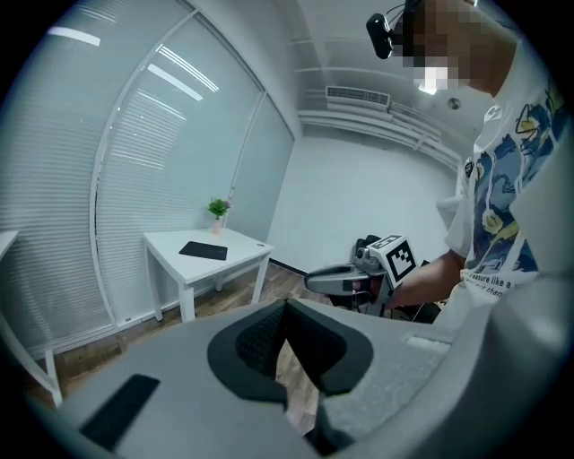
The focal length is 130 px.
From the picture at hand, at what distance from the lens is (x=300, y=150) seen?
8.021ft

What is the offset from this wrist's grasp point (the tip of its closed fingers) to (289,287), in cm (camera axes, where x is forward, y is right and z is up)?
(200.0, 1.4, -90.0)

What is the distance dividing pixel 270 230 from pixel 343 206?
1.444 metres

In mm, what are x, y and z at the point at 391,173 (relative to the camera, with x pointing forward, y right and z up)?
(2018, 1891, 1020)

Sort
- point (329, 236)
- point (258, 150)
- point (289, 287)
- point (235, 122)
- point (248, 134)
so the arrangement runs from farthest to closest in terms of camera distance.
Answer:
point (329, 236) > point (289, 287) > point (258, 150) > point (248, 134) > point (235, 122)

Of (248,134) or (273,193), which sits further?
(273,193)

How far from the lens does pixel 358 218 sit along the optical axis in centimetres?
223.2

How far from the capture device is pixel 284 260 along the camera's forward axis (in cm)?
264.0

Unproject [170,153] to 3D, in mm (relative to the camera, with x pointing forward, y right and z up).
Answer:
(694, -813, 526)

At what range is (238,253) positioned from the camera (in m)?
0.898

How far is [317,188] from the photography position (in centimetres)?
239.4

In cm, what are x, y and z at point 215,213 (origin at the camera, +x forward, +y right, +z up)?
(103.4, -59.3, 12.7)

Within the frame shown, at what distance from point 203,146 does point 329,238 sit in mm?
2245

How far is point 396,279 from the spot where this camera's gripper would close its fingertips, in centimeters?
18.5

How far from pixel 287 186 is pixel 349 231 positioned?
1.416 metres

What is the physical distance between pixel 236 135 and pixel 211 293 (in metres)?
1.825

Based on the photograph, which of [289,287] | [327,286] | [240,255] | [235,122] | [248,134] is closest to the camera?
[327,286]

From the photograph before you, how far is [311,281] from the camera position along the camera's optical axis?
225mm

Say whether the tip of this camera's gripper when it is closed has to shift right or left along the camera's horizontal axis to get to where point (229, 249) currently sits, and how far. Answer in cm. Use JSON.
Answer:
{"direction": "left", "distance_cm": 42.3}

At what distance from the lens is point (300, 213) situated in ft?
8.184

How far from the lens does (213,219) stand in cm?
125.6

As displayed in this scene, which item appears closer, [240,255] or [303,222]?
[240,255]

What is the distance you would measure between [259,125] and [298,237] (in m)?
1.887

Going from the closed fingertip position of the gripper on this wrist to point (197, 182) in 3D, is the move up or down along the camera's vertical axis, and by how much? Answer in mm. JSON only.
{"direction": "up", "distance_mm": 445}

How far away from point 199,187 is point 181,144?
1.236 feet

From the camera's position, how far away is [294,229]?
2.539 meters

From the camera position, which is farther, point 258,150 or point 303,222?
point 303,222
